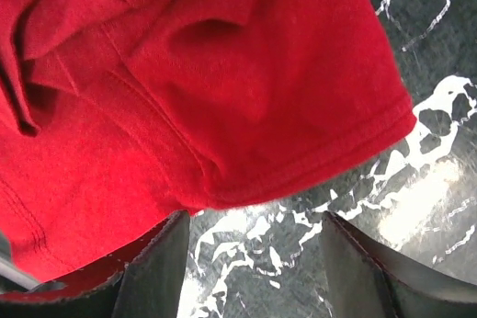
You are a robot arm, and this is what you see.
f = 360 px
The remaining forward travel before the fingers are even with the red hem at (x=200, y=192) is 0.9 in.
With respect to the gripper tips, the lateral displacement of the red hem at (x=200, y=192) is 1.0 in to the left.
